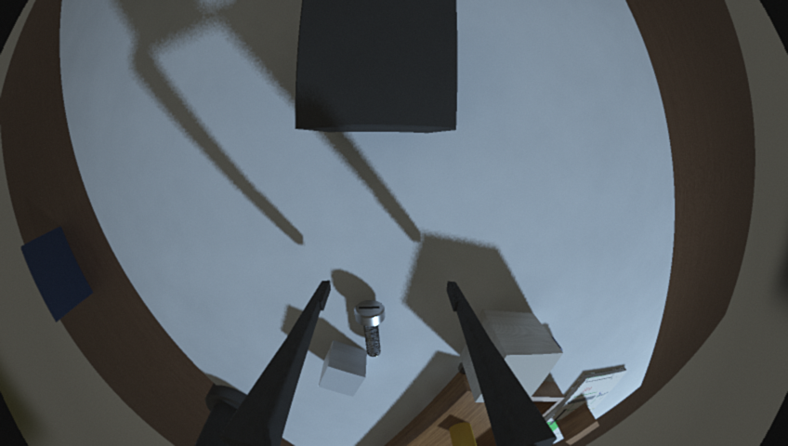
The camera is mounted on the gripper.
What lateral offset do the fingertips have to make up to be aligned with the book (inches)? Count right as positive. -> 11.5
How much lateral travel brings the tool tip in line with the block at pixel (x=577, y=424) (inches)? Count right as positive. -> 11.3
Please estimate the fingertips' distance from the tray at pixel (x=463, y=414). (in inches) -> 9.0
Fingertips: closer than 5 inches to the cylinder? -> No.
